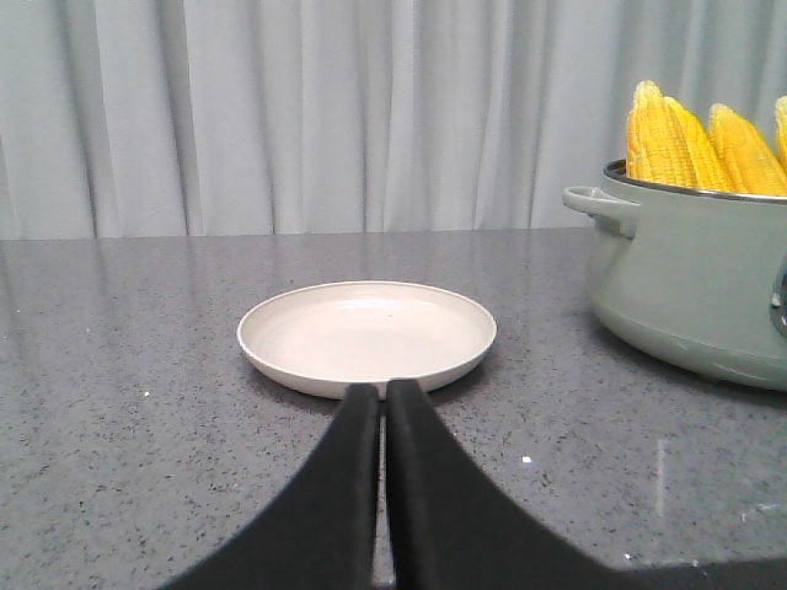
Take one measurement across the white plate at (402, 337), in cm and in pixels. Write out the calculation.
True size ≈ 18.5 cm
Endpoints: (239, 342), (494, 335)
Apparent size = √((494 - 239)² + (342 - 335)²) = 255 px
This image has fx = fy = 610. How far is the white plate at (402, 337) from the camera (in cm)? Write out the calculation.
Distance from the camera = focal length · true size / apparent size = 610 · 18.5 / 255 = 44.3 cm
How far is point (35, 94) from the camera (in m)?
0.783
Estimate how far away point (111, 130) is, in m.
0.797
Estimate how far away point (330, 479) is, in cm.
8.3
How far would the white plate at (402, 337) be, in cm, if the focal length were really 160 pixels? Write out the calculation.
Distance from the camera = focal length · true size / apparent size = 160 · 18.5 / 255 = 11.6 cm
